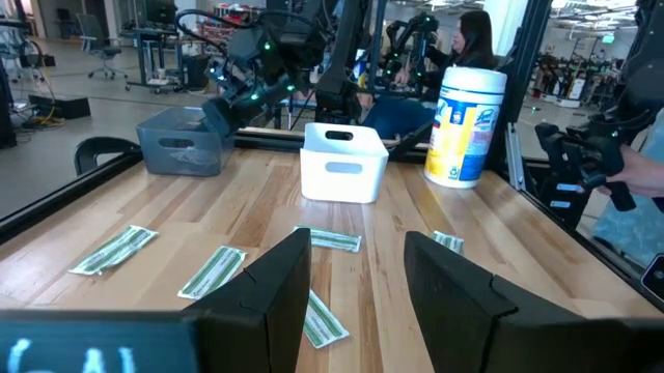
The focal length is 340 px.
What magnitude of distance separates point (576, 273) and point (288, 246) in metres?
0.462

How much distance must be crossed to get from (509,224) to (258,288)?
0.546 m

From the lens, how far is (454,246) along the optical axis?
0.451 metres

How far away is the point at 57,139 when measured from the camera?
3012mm

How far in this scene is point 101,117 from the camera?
12.054ft

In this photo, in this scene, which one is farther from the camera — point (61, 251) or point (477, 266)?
point (61, 251)

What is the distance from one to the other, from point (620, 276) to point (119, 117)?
4.390 metres

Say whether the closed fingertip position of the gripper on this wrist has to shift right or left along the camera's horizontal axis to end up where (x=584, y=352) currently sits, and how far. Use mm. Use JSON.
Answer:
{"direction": "right", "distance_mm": 22}

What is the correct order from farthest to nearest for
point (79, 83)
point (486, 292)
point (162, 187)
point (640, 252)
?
point (79, 83), point (640, 252), point (162, 187), point (486, 292)

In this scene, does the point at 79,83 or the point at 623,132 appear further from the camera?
the point at 79,83

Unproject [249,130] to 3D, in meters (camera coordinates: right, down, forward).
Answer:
(-0.202, -0.143, 0.802)

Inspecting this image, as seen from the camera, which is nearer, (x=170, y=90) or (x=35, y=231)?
(x=35, y=231)

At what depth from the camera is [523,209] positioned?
1.909ft

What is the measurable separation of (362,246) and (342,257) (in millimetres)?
38

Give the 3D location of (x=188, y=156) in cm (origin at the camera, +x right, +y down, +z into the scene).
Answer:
(-24.4, -5.5, 56.1)

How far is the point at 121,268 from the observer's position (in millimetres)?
351

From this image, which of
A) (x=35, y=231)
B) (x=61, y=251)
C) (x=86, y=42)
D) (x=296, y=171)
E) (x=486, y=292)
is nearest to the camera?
(x=486, y=292)

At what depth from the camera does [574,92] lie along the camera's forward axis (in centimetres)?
409.2

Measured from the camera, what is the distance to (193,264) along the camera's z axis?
368 mm

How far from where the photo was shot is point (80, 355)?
3.5 cm

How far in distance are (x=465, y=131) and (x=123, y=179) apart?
59.1cm

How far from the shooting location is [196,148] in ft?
1.820

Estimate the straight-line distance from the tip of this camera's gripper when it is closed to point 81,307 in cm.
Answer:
31.6

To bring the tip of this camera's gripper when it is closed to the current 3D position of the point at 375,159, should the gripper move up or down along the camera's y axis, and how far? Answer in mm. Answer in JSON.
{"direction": "up", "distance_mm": 66}

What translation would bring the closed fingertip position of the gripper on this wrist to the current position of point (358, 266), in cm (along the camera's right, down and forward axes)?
(1.8, 7.1, 28.2)

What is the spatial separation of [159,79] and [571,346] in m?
5.339

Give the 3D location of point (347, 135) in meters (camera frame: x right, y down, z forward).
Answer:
(0.026, -0.112, 0.691)
